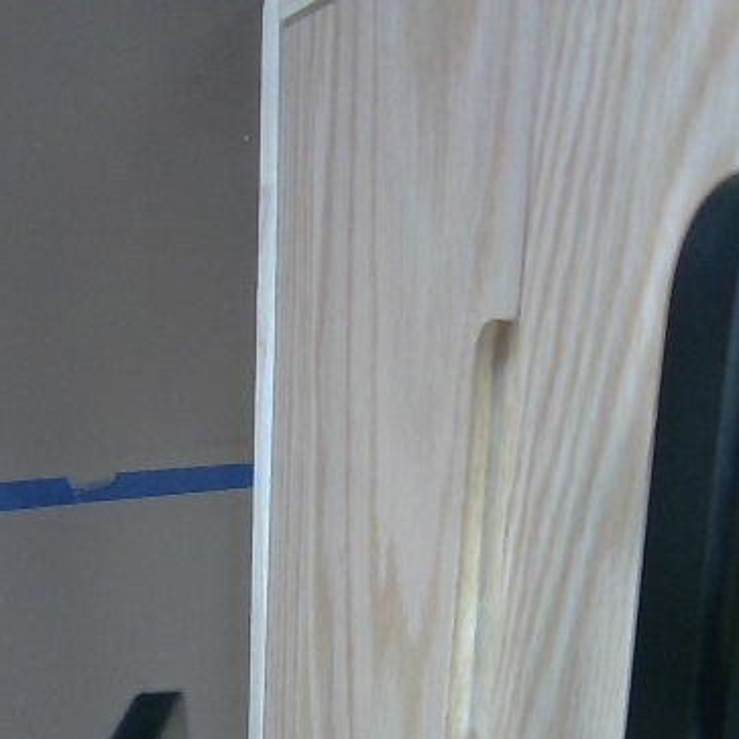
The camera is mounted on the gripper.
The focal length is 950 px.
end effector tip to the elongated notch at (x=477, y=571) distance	8.1 cm.
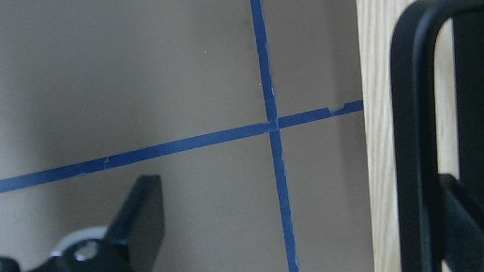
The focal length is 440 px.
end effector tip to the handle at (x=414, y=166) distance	4.4 cm.
